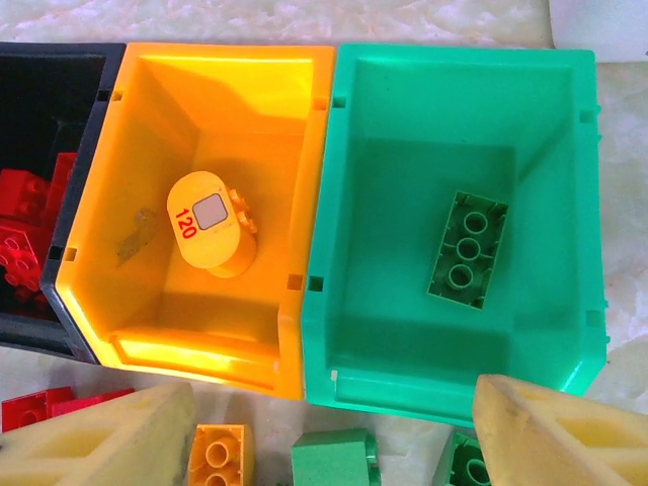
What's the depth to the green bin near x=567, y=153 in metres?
0.178
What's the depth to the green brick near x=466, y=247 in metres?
0.225
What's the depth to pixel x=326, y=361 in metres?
0.186
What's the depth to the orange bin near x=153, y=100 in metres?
0.232
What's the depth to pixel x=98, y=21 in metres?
0.332
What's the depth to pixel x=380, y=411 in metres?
0.198
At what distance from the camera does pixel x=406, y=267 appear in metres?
0.245
